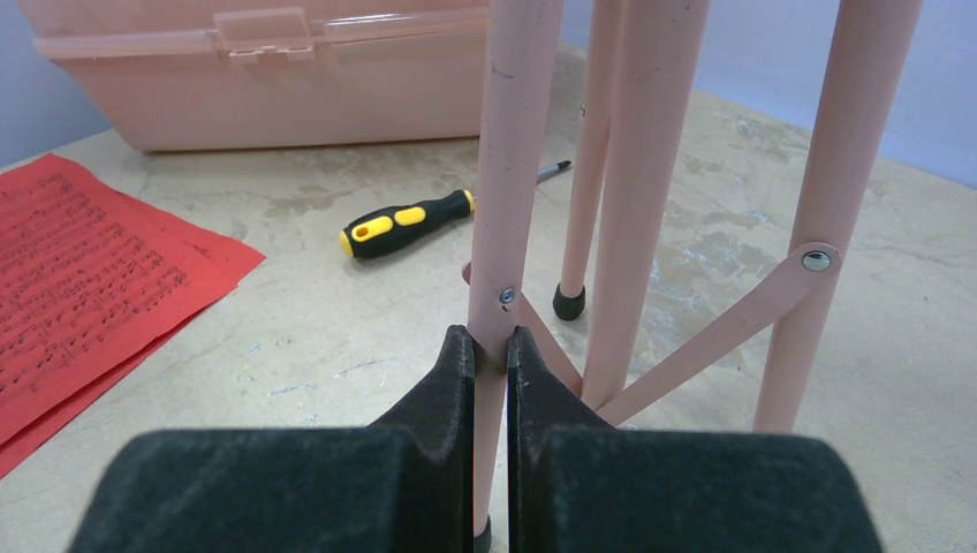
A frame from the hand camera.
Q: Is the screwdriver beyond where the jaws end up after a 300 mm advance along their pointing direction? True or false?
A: False.
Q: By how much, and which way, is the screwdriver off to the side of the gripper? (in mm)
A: About 79 mm left.
